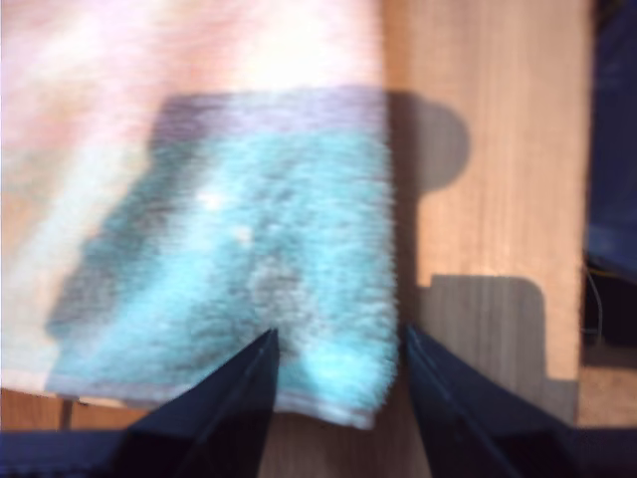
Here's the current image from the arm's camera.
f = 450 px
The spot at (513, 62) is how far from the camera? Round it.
5 inches
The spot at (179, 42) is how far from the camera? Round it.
5 inches
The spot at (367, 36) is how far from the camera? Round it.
5 inches
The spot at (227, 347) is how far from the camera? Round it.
5 inches
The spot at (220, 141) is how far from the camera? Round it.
5 inches
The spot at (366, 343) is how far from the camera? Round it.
5 inches
